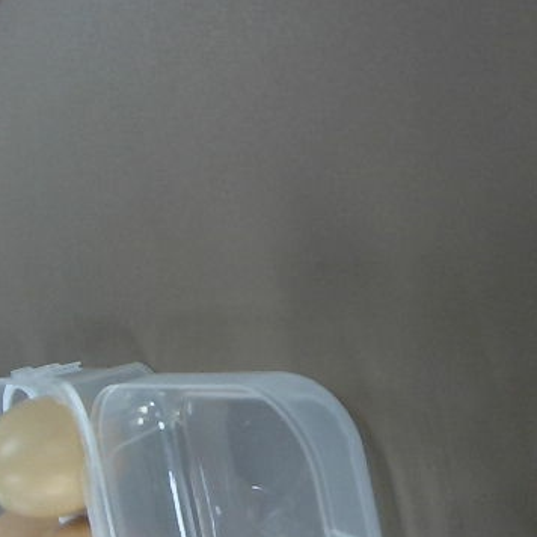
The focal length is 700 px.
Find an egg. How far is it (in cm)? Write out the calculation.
Location: (29, 451)
Endpoints: (30, 400), (30, 515)
Size in the image = 515 - 400 = 115 px
Physical size: about 3.8 cm
Distance from the camera = focal length * physical size / size in the image = 700 * 3.8 / 115 = 23.1 cm
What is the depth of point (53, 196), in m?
0.313
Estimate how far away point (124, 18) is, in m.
0.244
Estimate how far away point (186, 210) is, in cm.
23.2
